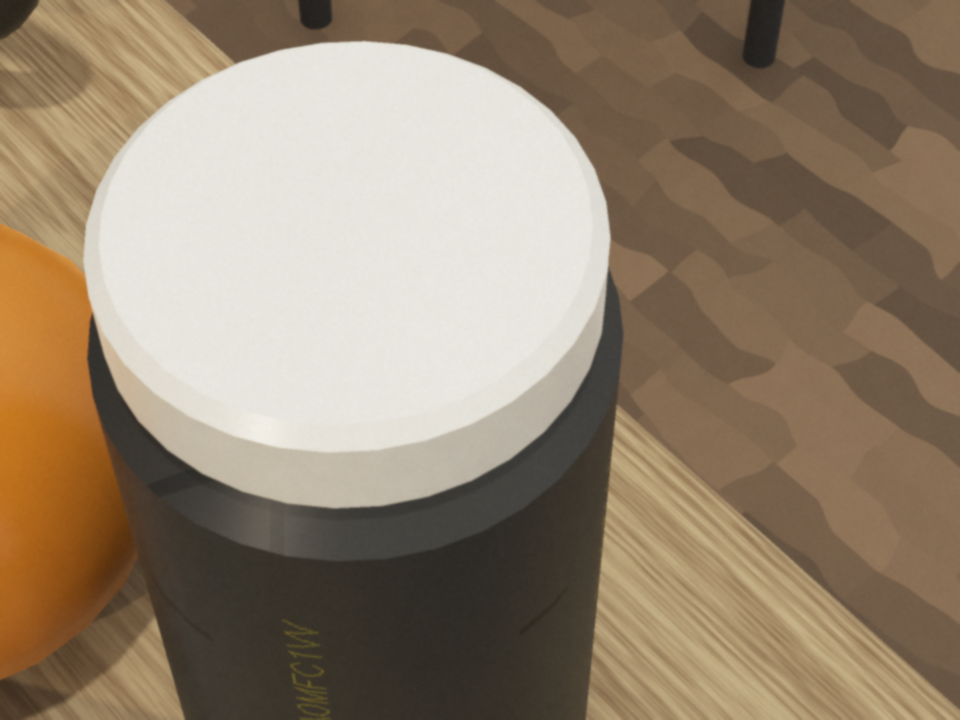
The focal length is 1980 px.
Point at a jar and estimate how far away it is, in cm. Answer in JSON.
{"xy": [360, 387], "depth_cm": 20.5}
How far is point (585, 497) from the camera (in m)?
0.234
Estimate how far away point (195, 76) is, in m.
0.406
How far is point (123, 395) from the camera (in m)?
0.219
